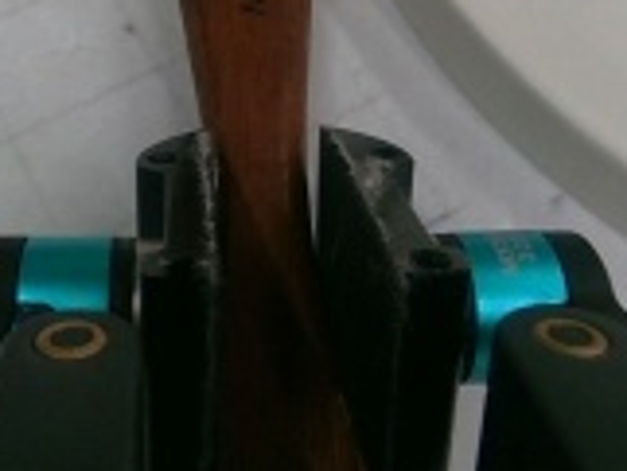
Question: Which one is closer to the lens, the surface at (531,212) or the surface at (379,453), in this image?
Options: the surface at (379,453) | the surface at (531,212)
Answer: the surface at (379,453)

Question: Say the depth of the surface at (488,142).
Options: 12.1 centimetres | 17.6 centimetres
Answer: 12.1 centimetres

Question: Checking: how far is the surface at (523,457) from my camera right now?
Options: 12.6 centimetres | 6.6 centimetres
Answer: 6.6 centimetres

Question: Checking: how far is the surface at (531,243) from my camera right now?
Options: 13.6 centimetres | 8.0 centimetres
Answer: 8.0 centimetres

Question: Please tell me whether the surface at (235,149) or the surface at (134,363) is farther from the camera.
Options: the surface at (134,363) | the surface at (235,149)
Answer: the surface at (235,149)

